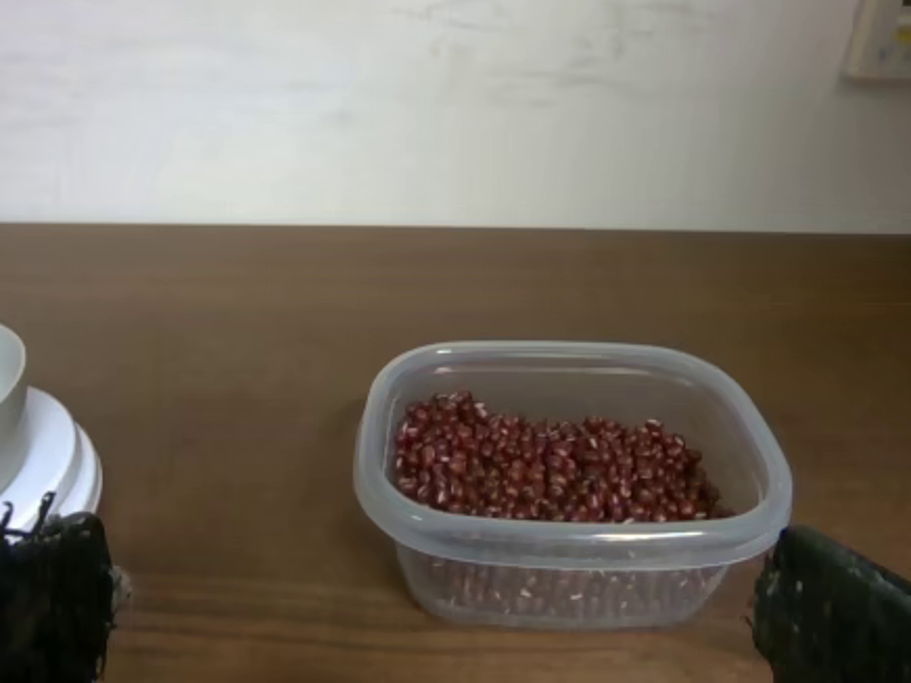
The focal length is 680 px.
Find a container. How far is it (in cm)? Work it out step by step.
Location: (531, 575)
Opposite edges: (356, 485), (790, 485)
Size in pixels = 790 - 356 = 434 px
Real size: about 15.6 cm
Distance = focal length * real size / size in pixels = 680 * 15.6 / 434 = 24.4 cm
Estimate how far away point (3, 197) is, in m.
0.621
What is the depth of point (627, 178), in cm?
60.8
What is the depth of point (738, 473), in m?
0.271
